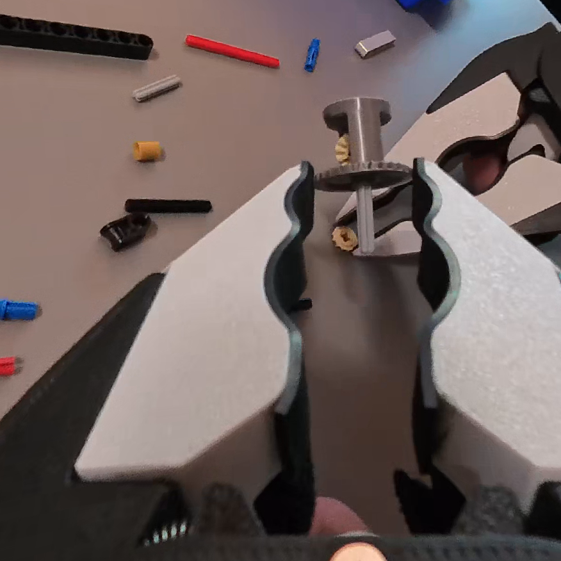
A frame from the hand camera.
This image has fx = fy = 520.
<question>How far off is the red axle seen at (231, 51) from whoever took this picture, in cm? A rough figure will do.</question>
<answer>24 centimeters</answer>
<question>How far is pixel (321, 142) located from the red axle seen at (231, 51), in cm? A rough figure will do.</question>
<answer>6 centimeters</answer>
<question>What's the distance to pixel (321, 142) from the camera position, in cm? A rough figure will do.</question>
<answer>26 centimeters</answer>
<question>Seen from the camera, which is farther off, the grey differential housing seen at (358, 142) or pixel (320, 416)?</question>
<answer>pixel (320, 416)</answer>
<question>How far into the scene is the thin grey axle seen at (365, 222), counting from the camera, in cm? A rough figure will do.</question>
<answer>15 centimeters</answer>
<question>How far does pixel (82, 330) lie from the point of view of this shot, in cm? A rough figure will do.</question>
<answer>17 centimeters</answer>
<question>What is the depth value of pixel (433, 393), in cm? A rough figure will do.</question>
<answer>7 centimeters</answer>
